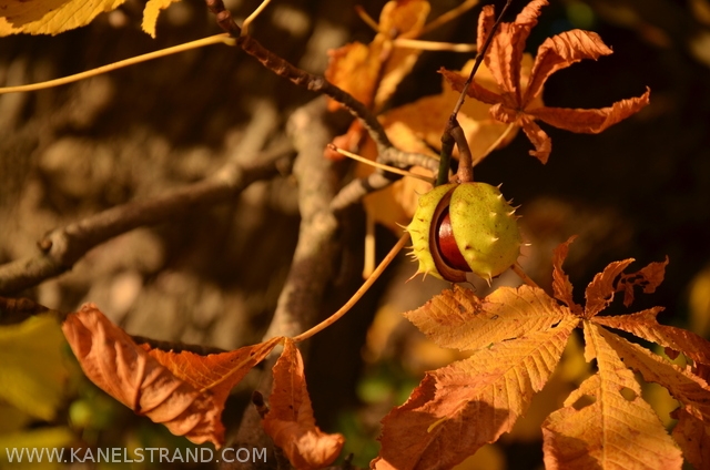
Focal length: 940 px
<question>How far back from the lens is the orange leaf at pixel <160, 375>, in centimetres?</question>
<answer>39.0 centimetres</answer>
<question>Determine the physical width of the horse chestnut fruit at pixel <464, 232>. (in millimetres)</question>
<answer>51 millimetres</answer>
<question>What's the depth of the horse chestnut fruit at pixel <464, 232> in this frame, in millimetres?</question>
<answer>421 millimetres</answer>
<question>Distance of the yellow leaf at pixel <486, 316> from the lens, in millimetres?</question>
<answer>434 millimetres</answer>
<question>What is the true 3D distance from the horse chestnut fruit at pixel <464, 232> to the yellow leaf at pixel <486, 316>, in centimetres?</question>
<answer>4.3 centimetres</answer>
